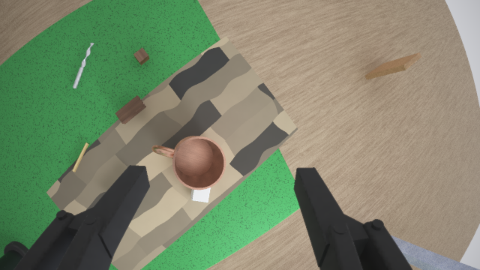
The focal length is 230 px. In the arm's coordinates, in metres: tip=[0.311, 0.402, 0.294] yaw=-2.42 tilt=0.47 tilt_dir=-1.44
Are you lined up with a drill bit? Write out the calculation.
Drill bit: pixel (82, 67)
Going straight down, the gripper lands at: (186, 146)
Offset right in the picture ≈ -0.212 m
Offset up in the picture ≈ 0.148 m
Picture right, in the arm's axes = (cos(yaw), sin(yaw)) = (cos(-2.42), sin(-2.42)) = (-0.751, -0.661)
Picture up, in the arm's axes = (-sin(yaw), cos(yaw)) = (0.661, -0.751)
Move = offset right * picture right + offset up * picture up = -0.212 * (-0.751, -0.661) + 0.148 * (0.661, -0.751) = (0.257, 0.029) m
Goal = tip + move = (0.311, 0.402) + (0.257, 0.029) = (0.568, 0.431) m
Length of the move = sqrt(0.257^2 + 0.029^2) = 0.259 m
Lined up (within 0.02 m)? 0.259 >= 0.02, so no
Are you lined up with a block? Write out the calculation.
Block: pixel (200, 195)
Going straight down, the gripper lands at: (186, 146)
Offset right in the picture ≈ 0.023 m
Offset up in the picture ≈ -0.086 m
Picture right, in the arm's axes = (cos(yaw), sin(yaw)) = (cos(-2.42), sin(-2.42)) = (-0.751, -0.661)
Picture up, in the arm's axes = (-sin(yaw), cos(yaw)) = (0.661, -0.751)
Move = offset right * picture right + offset up * picture up = 0.023 * (-0.751, -0.661) + (-0.086) * (0.661, -0.751) = (-0.074, 0.049) m
Goal = tip + move = (0.311, 0.402) + (-0.074, 0.049) = (0.237, 0.451) m
Length of the move = sqrt((-0.074)^2 + 0.049^2) = 0.089 m
Lined up (within 0.02 m)? 0.089 >= 0.02, so no
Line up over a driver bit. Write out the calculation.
Driver bit: pixel (80, 157)
Going straight down, the gripper lands at: (186, 146)
Offset right in the picture ≈ -0.206 m
Offset up in the picture ≈ -0.022 m
Picture right, in the arm's axes = (cos(yaw), sin(yaw)) = (cos(-2.42), sin(-2.42)) = (-0.751, -0.661)
Picture up, in the arm's axes = (-sin(yaw), cos(yaw)) = (0.661, -0.751)
Move = offset right * picture right + offset up * picture up = -0.206 * (-0.751, -0.661) + (-0.022) * (0.661, -0.751) = (0.140, 0.153) m
Goal = tip + move = (0.311, 0.402) + (0.140, 0.153) = (0.451, 0.555) m
Length of the move = sqrt(0.140^2 + 0.153^2) = 0.207 m
Lined up before moving (within 0.02 m)? 0.207 >= 0.02, so no
